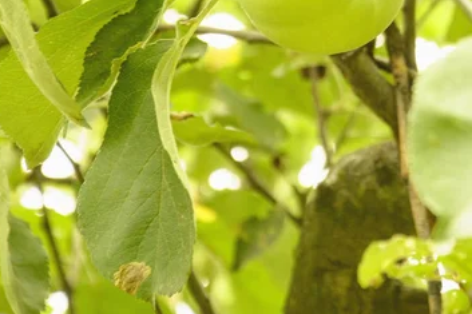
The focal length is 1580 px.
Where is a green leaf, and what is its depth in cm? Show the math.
Pixel: (137, 191)
Opposite edges: (131, 55), (142, 295)
Apparent size = √((142 - 131)² + (295 - 55)²) = 240 px
Actual size ≈ 9.0 cm
Distance = focal length · actual size / apparent size = 1580 · 9.0 / 240 = 59.2 cm
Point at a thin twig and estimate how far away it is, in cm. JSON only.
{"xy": [404, 165], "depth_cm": 70.2}
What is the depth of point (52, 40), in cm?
60.8
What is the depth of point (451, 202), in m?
0.406
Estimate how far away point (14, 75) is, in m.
0.596
